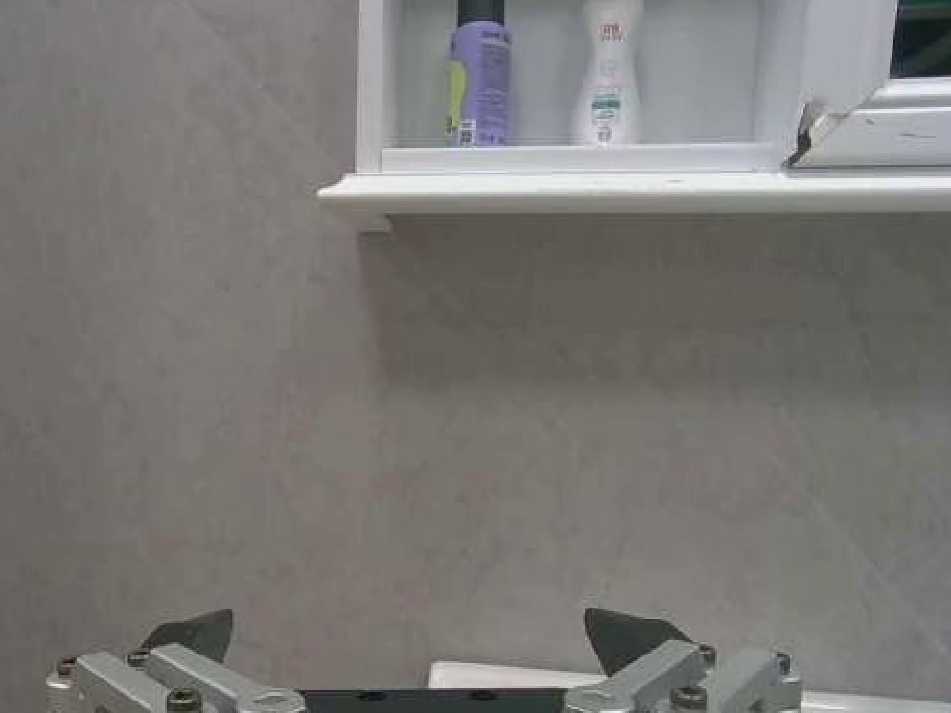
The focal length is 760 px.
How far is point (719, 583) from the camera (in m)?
0.616
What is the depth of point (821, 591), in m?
0.603
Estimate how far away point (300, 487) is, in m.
0.670
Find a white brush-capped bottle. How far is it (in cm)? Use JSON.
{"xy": [608, 104], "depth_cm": 53.2}
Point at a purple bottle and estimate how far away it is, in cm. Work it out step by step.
Position in the image: (480, 46)
Opposite edges: (450, 63), (508, 64)
Size in pixels = √((508 - 450)² + (64 - 63)²) = 58 px
Actual size ≈ 4.1 cm
Distance = focal length · actual size / size in pixels = 760 · 4.1 / 58 = 53.7 cm
